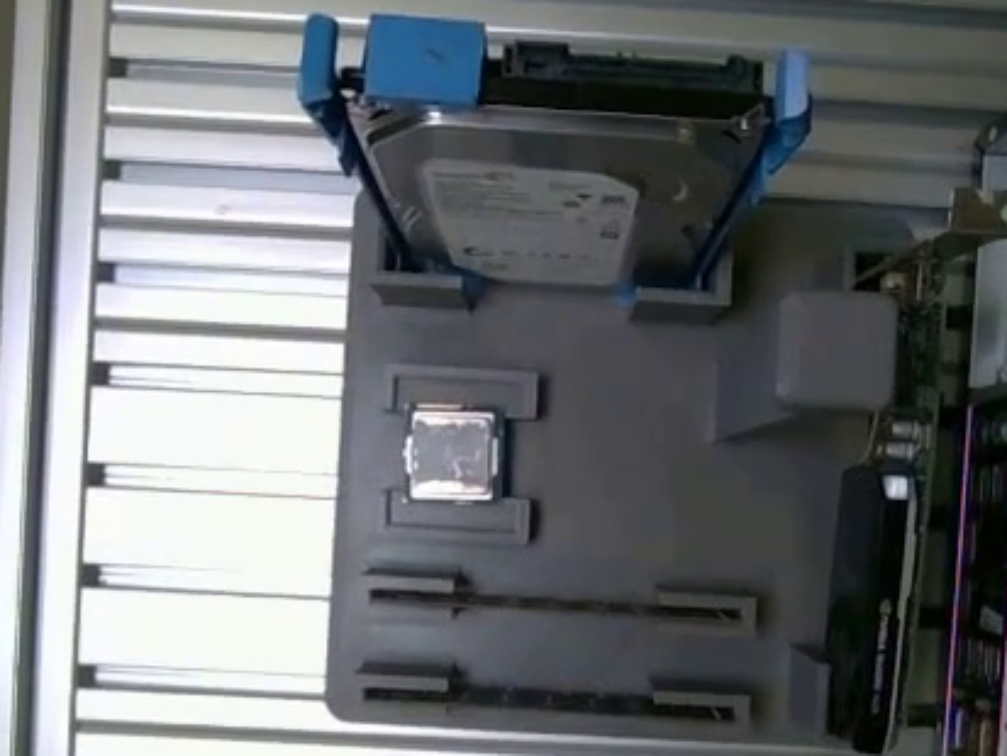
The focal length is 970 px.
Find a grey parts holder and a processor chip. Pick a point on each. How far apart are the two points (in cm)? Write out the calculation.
Grey parts holder: at (640, 584), depth ≈ 36.9 cm
Processor chip: at (454, 445), depth ≈ 35.6 cm
Gap across the image ≈ 8.7 cm
Depth gap = 36.9 - 35.6 = 1.3 cm
Total distance = sqrt(gap across the image^2 + depth gap^2) = sqrt(8.7^2 + 1.3^2) = 8.8 cm
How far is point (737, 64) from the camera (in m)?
0.220
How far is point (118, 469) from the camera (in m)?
0.375
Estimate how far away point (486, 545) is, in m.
0.367
